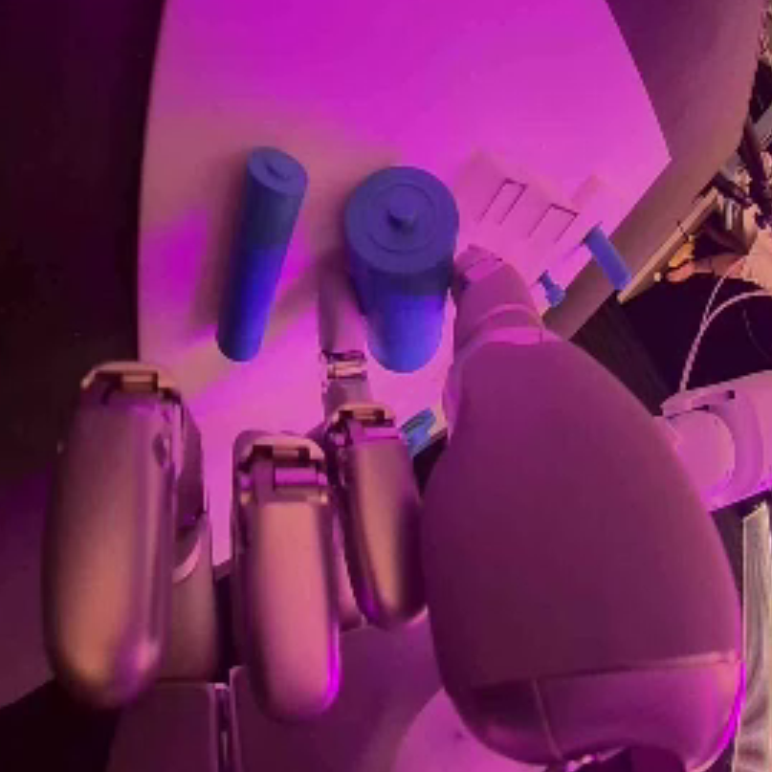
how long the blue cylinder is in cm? 4.9
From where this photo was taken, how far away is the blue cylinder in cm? 8.1
